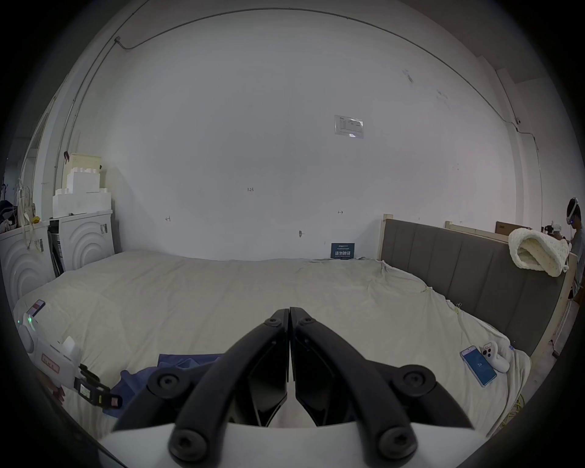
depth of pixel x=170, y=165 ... 100.9 centimetres
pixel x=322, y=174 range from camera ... 111.2 centimetres
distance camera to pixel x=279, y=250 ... 117.4 centimetres
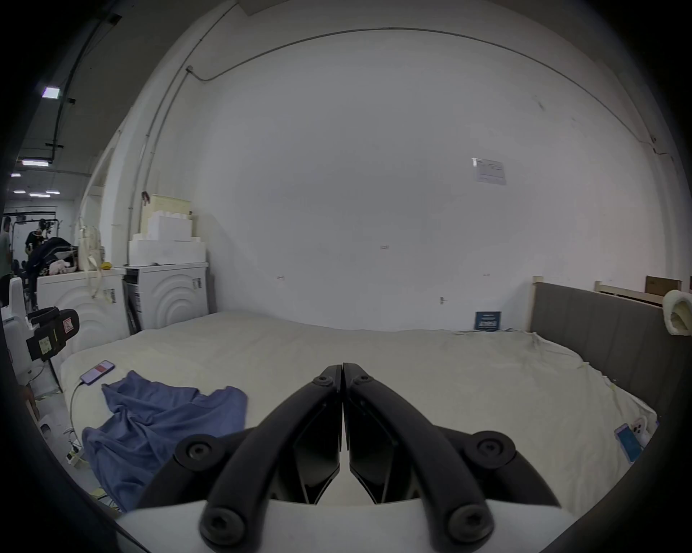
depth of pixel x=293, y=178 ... 120.9 centimetres
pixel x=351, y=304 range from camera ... 118.8 centimetres
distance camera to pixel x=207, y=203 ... 138.5 centimetres
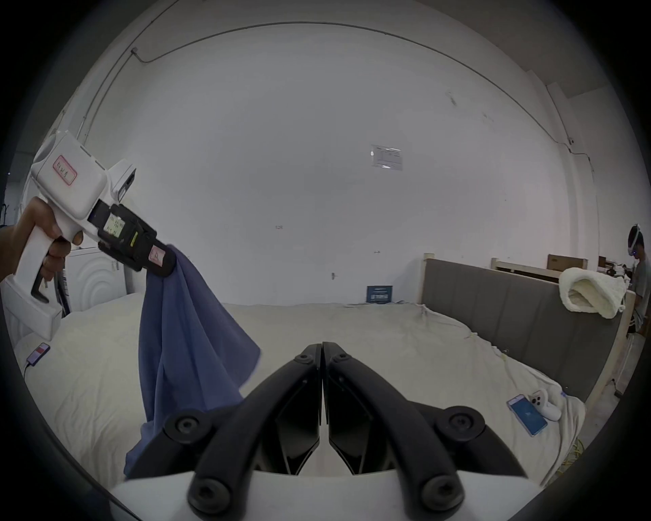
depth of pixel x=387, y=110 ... 108.9 centimetres
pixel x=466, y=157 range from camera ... 118.3 centimetres
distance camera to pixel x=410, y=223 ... 119.6 centimetres
